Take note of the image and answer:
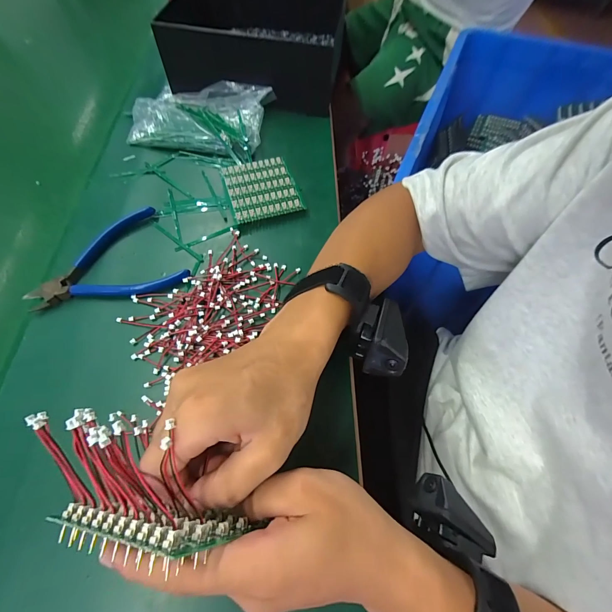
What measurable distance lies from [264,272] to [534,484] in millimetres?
316

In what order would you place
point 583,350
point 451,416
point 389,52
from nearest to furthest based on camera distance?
point 583,350
point 451,416
point 389,52

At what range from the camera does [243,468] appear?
0.545ft

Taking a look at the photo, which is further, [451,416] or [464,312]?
[464,312]

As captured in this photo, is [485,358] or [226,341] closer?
[226,341]

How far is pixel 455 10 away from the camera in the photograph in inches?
30.91

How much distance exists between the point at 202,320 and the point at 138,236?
137 millimetres

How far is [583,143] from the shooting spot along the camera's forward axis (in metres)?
0.215

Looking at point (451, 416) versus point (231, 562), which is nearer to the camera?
point (231, 562)

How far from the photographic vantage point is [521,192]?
23.3cm

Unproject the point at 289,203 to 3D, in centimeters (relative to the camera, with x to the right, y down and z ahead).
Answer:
(-1.8, -11.6, 35.7)

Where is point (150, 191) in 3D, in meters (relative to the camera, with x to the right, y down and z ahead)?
(-0.186, -0.136, 0.375)

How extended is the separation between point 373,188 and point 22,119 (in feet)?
3.200

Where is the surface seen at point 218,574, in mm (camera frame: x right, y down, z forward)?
(-39, 121, 142)

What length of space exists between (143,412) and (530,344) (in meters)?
0.330

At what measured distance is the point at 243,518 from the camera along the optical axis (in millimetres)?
178

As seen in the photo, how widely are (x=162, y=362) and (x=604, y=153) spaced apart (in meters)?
0.357

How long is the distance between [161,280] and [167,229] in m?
0.077

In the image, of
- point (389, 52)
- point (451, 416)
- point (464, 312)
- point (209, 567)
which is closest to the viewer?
point (209, 567)

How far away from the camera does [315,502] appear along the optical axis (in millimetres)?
165

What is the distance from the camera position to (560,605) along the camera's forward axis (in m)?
0.216

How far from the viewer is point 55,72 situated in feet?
4.017

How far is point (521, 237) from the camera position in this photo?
0.250 meters
